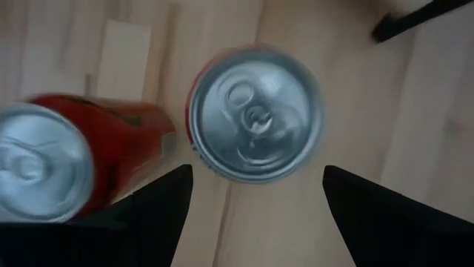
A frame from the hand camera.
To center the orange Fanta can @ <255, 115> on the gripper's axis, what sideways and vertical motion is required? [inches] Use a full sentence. It's 0.1 in left and 1.1 in up in the gripper's frame.
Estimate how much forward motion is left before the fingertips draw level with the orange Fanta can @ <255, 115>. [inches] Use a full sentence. For the fingertips to be even with the orange Fanta can @ <255, 115>, the arm must advance 0.2 in.
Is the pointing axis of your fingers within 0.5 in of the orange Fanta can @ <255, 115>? No
